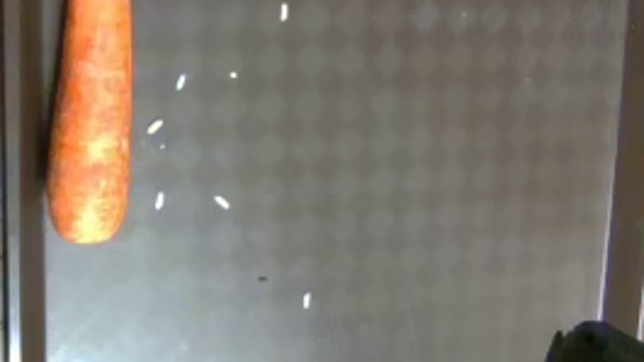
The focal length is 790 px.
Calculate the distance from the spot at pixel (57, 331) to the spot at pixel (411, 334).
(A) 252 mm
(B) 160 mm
B
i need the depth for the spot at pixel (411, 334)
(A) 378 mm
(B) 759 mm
A
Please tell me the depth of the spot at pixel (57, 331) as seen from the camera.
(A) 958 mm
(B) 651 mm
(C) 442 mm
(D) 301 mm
D
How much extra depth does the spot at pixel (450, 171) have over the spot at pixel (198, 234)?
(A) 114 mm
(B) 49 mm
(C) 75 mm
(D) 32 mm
B
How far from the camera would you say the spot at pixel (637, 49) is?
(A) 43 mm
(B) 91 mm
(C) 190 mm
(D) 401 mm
D
